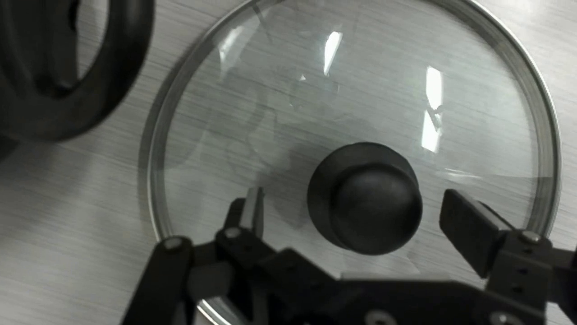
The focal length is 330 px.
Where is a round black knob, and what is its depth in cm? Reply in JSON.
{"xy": [363, 195], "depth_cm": 14.9}
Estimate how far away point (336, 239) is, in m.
0.16
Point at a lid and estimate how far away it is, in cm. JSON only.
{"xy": [403, 77], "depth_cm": 20.1}
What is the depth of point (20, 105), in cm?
9.5
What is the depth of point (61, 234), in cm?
21.5
